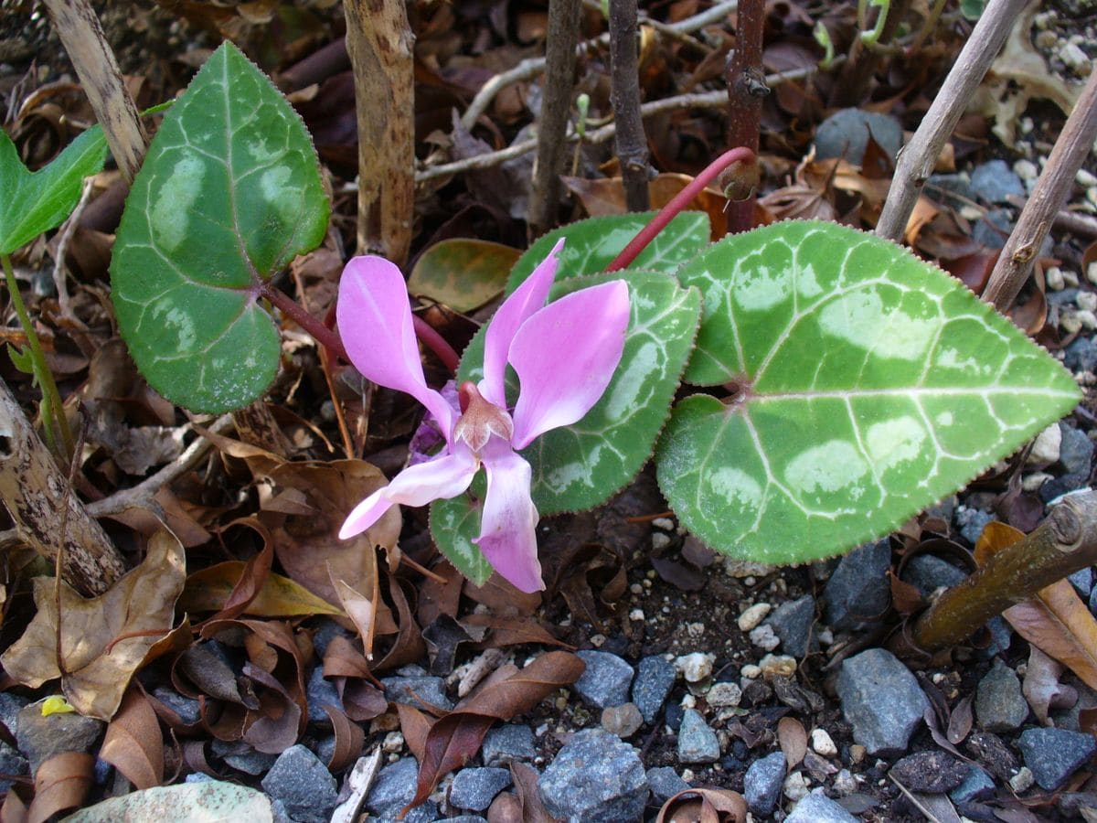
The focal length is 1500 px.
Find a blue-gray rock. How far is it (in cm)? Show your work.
Pixel: (879, 700)
Opposite edges: (863, 652), (899, 753)
Span in the image = sqrt((899 - 863)**2 + (753 - 652)**2) = 107 px
True span ~ 1.8 cm
Distance = focal length * true span / span in the image = 1500 * 1.8 / 107 = 25.2 cm
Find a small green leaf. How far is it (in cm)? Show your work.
Pixel: (840, 393)
Opposite edges: (659, 443), (1027, 340)
Span in the image = sqrt((1027 - 659)**2 + (443 - 340)**2) = 382 px
True span ~ 6.0 cm
Distance = focal length * true span / span in the image = 1500 * 6.0 / 382 = 23.6 cm
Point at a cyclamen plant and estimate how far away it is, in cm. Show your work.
Pixel: (684, 320)
Opposite edges: (117, 254), (1026, 439)
Span in the image = sqrt((1026 - 117)**2 + (439 - 254)**2) = 928 px
True span ~ 15.0 cm
Distance = focal length * true span / span in the image = 1500 * 15.0 / 928 = 24.2 cm
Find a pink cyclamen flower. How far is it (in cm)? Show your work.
Pixel: (484, 418)
Opposite edges: (490, 563), (556, 243)
Span in the image = sqrt((556 - 490)**2 + (563 - 243)**2) = 327 px
True span ~ 5.1 cm
Distance = focal length * true span / span in the image = 1500 * 5.1 / 327 = 23.4 cm
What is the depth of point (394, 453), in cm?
29.7
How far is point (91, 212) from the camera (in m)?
0.328
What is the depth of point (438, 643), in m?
0.274
